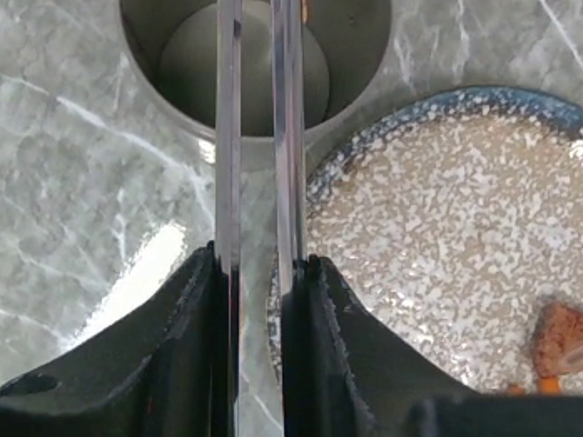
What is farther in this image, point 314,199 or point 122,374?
point 314,199

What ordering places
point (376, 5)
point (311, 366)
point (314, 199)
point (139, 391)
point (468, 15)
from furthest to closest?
point (468, 15) → point (314, 199) → point (376, 5) → point (311, 366) → point (139, 391)

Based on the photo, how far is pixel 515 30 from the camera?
1.362ft

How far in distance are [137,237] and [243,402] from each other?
4.63 inches

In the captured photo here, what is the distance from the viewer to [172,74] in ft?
1.259

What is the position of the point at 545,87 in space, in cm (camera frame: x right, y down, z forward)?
(16.4, -8.5, 41.8)

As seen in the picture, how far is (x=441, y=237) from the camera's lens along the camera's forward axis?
1.318ft

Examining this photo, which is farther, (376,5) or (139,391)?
(376,5)

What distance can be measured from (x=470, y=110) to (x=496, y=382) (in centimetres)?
16.8

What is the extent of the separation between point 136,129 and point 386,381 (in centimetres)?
33.6

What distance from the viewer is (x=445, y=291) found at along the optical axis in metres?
0.403

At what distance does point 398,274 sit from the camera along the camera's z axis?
0.399m

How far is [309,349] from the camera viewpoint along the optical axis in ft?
0.404

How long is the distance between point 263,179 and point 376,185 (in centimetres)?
6.9

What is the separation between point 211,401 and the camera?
4.91 inches

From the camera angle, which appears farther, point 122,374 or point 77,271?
point 77,271

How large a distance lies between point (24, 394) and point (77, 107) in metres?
0.342

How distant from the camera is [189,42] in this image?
384 mm

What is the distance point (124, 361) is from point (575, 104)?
1.324ft

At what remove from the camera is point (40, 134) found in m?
0.384

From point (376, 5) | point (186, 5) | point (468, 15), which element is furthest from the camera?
point (468, 15)

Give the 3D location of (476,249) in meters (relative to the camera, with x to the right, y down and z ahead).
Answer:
(0.114, 0.019, 0.404)

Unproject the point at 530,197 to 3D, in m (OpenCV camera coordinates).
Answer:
(0.149, -0.013, 0.407)
